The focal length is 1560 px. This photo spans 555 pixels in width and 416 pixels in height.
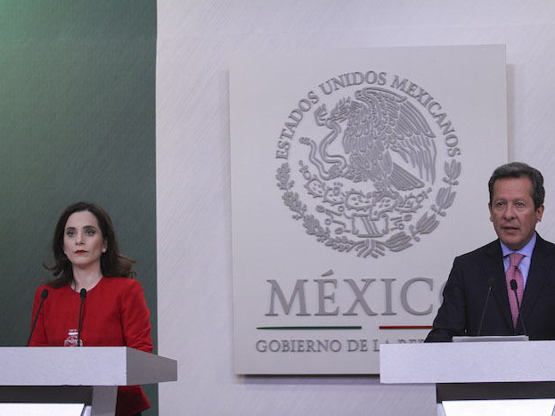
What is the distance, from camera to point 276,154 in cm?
913

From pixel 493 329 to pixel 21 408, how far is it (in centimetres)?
194

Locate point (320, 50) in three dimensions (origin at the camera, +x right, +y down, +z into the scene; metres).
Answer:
(0.25, -0.93, 9.17)

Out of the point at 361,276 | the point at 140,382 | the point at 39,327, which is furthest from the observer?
the point at 361,276

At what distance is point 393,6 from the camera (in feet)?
30.9

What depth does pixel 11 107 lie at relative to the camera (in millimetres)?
9619

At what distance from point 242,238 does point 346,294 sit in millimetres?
688

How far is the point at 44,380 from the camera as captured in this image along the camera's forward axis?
455 centimetres

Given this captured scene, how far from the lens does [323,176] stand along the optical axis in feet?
29.8

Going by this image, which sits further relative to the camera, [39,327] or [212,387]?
[212,387]

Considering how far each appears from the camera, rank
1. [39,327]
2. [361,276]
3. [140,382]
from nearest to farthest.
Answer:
[140,382], [39,327], [361,276]

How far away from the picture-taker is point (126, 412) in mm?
5867

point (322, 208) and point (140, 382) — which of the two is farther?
point (322, 208)

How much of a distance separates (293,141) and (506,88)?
128cm

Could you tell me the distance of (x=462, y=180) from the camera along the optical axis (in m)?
8.91

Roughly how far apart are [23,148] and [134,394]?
3876mm

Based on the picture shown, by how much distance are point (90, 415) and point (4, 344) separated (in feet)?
15.8

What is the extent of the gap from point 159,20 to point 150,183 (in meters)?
1.03

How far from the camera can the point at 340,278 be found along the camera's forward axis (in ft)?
29.4

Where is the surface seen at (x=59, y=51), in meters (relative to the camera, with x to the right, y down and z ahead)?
(-1.35, -0.97, 9.66)

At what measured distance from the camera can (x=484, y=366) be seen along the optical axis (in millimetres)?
4430

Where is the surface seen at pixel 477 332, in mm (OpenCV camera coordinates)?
(757, 473, 5902)
